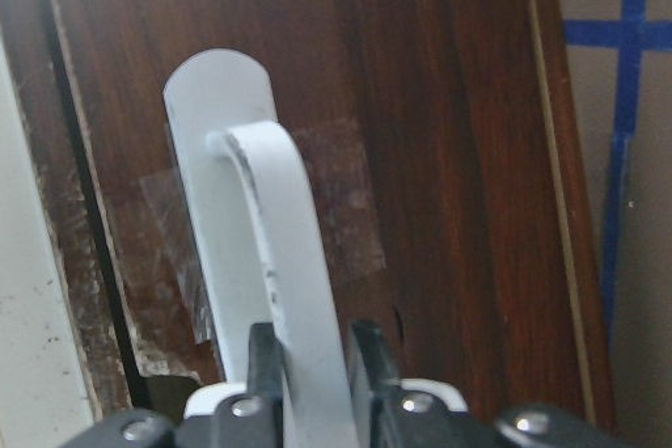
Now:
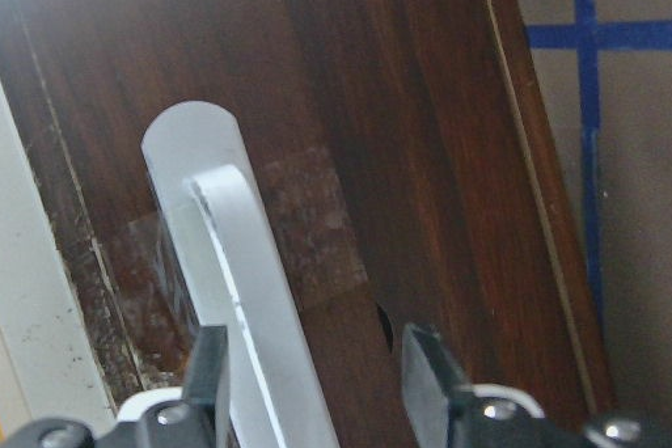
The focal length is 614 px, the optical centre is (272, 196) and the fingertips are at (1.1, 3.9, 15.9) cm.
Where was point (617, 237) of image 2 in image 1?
[637, 249]
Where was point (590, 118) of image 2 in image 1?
[624, 123]
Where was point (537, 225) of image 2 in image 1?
[557, 232]
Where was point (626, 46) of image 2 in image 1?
out of view
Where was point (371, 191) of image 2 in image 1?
[395, 176]
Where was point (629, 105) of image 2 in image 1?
[671, 111]
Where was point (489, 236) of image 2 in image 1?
[509, 238]
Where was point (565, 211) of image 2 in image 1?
[585, 219]
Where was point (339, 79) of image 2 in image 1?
[374, 49]
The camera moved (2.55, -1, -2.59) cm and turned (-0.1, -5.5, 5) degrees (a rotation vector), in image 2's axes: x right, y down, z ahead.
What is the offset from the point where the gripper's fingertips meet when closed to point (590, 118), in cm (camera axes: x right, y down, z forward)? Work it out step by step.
Same point in image 1: (624, 123)
Lens distortion: small
Without the rotation = (624, 123) rotated by (0.1, 5.5, -5) degrees = (699, 82)
Shift in x = 699 - 590 = 109 px
Pixels from centre = 699 - 272 = 427 px
Depth = (focal length * move right - pixels from centre * move ahead) / shift = (614 * 2.55 - 427 * (-2.59)) / 109 = (1565.7 - (-1105.93)) / 109 = 2671.63 / 109 = 24.5 cm
Right of the camera = (x - centre x) * depth / focal length = (590 - 272) * 24.5 / 614 = 12.7 cm
Down from the camera = (y - centre y) * depth / focal length = (118 - 196) * 24.5 / 614 = -3.1 cm
From the fingertips = (right, down, depth) - fingertips = (12.7, -3.1, 24.5) - (1.1, 3.9, 15.9) = (11.6, -7.0, 8.6) cm
Between the fingers? no
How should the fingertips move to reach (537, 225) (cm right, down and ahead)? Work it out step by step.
Same point in image 1: (557, 232)
Lens distortion: small
Without the rotation = (557, 232) rotated by (0.1, 5.5, -5) degrees = (634, 204)
Shift in x = 634 - 537 = 97 px
Pixels from centre = 634 - 272 = 362 px
Depth = (focal length * move right - pixels from centre * move ahead) / shift = (614 * 2.55 - 362 * (-2.59)) / 97 = (1565.7 - (-937.58)) / 97 = 2503.28 / 97 = 25.8 cm
Right of the camera = (x - centre x) * depth / focal length = (537 - 272) * 25.8 / 614 = 11.1 cm
Down from the camera = (y - centre y) * depth / focal length = (225 - 196) * 25.8 / 614 = 1.2 cm
From the fingertips = (right, down, depth) - fingertips = (11.1, 1.2, 25.8) - (1.1, 3.9, 15.9) = (10.0, -2.7, 9.9) cm
Between the fingers? no
